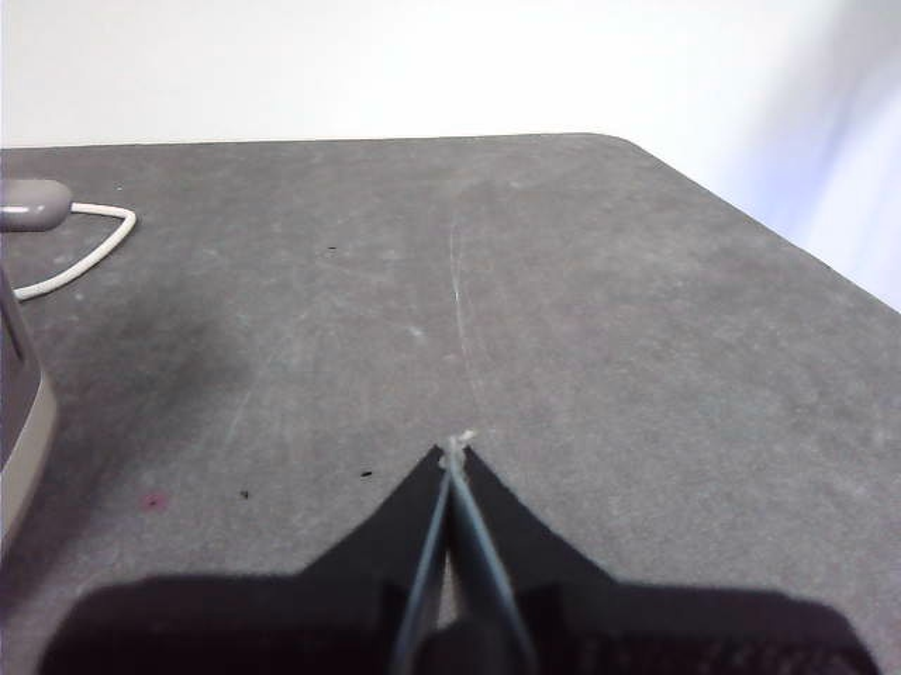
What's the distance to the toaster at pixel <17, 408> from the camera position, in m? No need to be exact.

Roughly 0.24 metres.

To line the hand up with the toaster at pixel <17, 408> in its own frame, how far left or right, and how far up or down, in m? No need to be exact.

Left by 0.17 metres, down by 0.04 metres.

